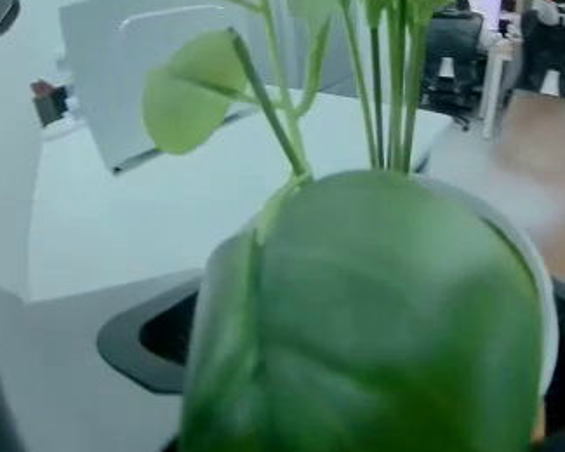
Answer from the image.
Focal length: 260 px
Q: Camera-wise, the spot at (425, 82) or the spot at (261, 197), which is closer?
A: the spot at (261, 197)
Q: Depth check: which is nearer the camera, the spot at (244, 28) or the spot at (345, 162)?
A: the spot at (345, 162)
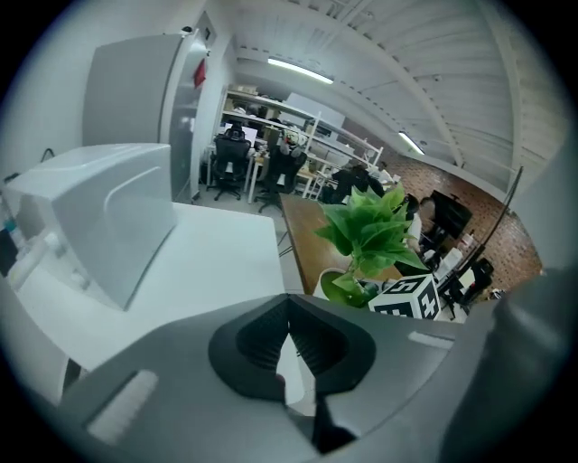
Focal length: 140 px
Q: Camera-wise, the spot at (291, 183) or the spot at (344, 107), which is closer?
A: the spot at (291, 183)
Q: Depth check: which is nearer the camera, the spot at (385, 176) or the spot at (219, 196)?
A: the spot at (219, 196)
